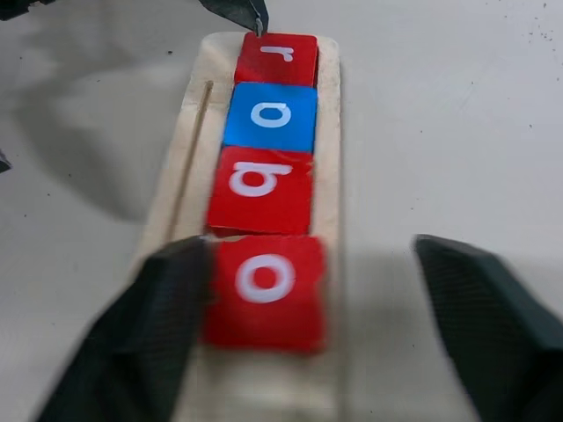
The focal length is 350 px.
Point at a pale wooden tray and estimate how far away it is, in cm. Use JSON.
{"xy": [230, 386], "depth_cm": 8.4}
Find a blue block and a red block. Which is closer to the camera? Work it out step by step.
Blue block: at (273, 116), depth ~ 12.4 cm
Red block: at (266, 307), depth ~ 8.7 cm
Compare the depths: 8.7 < 12.4
Closer to the camera: red block
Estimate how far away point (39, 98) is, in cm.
14.4
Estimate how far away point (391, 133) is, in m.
0.14
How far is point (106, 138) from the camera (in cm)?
13.3
